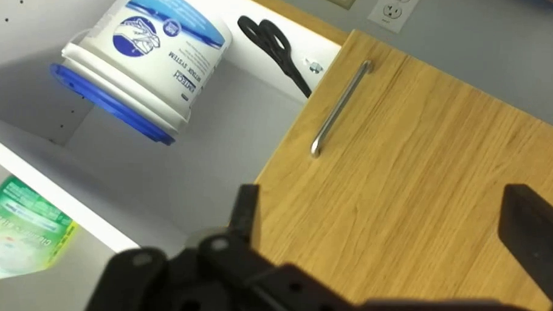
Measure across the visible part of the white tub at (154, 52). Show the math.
Real size ≈ 16.2 cm
Opposite edges: (99, 21), (203, 87)
Apparent size = √((203 - 99)² + (87 - 21)²) = 123 px
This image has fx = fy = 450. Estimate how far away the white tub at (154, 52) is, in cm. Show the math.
Distance = focal length × real size / apparent size = 450 × 16.2 / 123 = 59.3 cm
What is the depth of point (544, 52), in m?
0.791
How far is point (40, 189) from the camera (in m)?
0.508
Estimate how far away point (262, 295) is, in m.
0.089
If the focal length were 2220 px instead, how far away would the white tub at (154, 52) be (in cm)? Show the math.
Distance = focal length × real size / apparent size = 2220 × 16.2 / 123 = 292.4 cm
